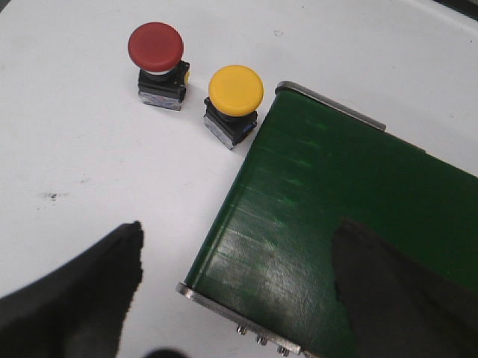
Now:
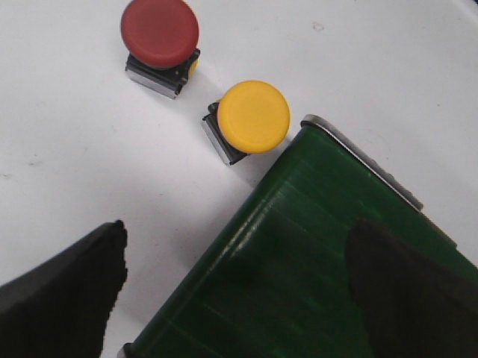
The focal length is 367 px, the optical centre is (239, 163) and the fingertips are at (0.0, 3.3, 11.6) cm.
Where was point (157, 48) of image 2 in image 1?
[155, 58]
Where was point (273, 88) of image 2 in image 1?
[245, 66]
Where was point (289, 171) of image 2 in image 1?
[272, 123]
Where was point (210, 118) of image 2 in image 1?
[208, 110]
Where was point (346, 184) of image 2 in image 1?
[319, 123]
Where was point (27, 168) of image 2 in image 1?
[79, 185]
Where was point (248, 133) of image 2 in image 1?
[233, 100]
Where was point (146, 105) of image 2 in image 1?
[159, 120]
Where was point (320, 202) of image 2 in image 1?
[302, 140]
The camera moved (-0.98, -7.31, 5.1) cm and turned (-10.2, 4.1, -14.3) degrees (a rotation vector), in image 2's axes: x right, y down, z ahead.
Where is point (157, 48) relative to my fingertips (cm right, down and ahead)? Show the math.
Same point in image 1: (155, 58)
Lens distortion: small
Corrected for the turn = (155, 58) rotated by (10.2, -4.1, 14.3) degrees = (160, -43)
Parallax in y = -43 - 48 = -91 px
Pixels from centre = -43 - 163 = -206 px
Depth = (focal length * move down - pixels from centre * move ahead) / parallax = (367 * (-7.31) - (-206) * 5.1) / (-91) = (-2682.77 - (-1050.6)) / (-91) = -1632.17 / (-91) = 17.9 cm
Right of the camera = (x - centre x) * depth / focal length = (157 - 239) * 17.9 / 367 = -4.0 cm
Down from the camera = (y - centre y) * depth / focal length = (48 - 163) * 17.9 / 367 = -5.6 cm
Offset = (right, down, depth) - fingertips = (-4.0, -5.6, 17.9) - (0.0, 3.3, 11.6) = (-4.0, -8.9, 6.3) cm
Would the fingertips close on that exact spot? no
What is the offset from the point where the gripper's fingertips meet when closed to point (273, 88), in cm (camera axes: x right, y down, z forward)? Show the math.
Same point in image 1: (245, 66)
Lens distortion: small
Corrected for the turn = (245, 66) rotated by (10.2, -4.1, 14.3) degrees = (252, -6)
Parallax in y = -6 - 88 = -94 px
Pixels from centre = -6 - 163 = -169 px
Depth = (focal length * move down - pixels from centre * move ahead) / parallax = (367 * (-7.31) - (-169) * 5.1) / (-94) = (-2682.77 - (-861.9)) / (-94) = -1820.87 / (-94) = 19.4 cm
Right of the camera = (x - centre x) * depth / focal length = (273 - 239) * 19.4 / 367 = 1.8 cm
Down from the camera = (y - centre y) * depth / focal length = (88 - 163) * 19.4 / 367 = -4.0 cm
Offset = (right, down, depth) - fingertips = (1.8, -4.0, 19.4) - (0.0, 3.3, 11.6) = (1.8, -7.3, 7.8) cm
Would the fingertips close on that exact spot? no
